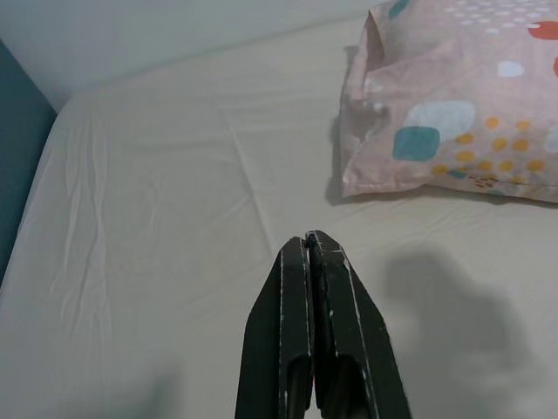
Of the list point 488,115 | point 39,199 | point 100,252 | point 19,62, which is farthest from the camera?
point 19,62

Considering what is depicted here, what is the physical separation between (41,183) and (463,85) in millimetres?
698

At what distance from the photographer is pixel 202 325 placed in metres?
0.436

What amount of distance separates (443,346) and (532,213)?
200mm

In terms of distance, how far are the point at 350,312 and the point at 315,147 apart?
511 millimetres

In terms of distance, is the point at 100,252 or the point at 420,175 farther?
the point at 100,252

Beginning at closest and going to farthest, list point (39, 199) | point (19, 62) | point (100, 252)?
point (100, 252) → point (39, 199) → point (19, 62)

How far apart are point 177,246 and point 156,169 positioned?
0.176m

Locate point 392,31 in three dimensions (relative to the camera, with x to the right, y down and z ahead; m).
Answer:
(0.171, -0.272, 0.542)

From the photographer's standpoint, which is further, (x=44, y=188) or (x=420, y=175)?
(x=44, y=188)

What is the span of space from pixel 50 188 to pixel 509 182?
28.24 inches

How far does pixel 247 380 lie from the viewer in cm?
6.3

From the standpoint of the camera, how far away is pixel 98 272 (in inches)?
20.18

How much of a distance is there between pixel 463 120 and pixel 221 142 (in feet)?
1.273

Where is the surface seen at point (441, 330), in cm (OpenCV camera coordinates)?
(17.0, 12.8, 37.6)

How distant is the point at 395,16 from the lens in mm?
565

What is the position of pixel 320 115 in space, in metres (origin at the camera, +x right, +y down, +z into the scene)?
(0.067, -0.161, 0.614)

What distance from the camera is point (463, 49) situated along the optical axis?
0.418 metres

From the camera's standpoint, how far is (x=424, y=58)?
0.437m

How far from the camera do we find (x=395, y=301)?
0.402 meters

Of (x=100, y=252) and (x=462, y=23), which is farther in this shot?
(x=100, y=252)

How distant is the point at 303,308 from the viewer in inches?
2.94

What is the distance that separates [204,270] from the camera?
0.482m
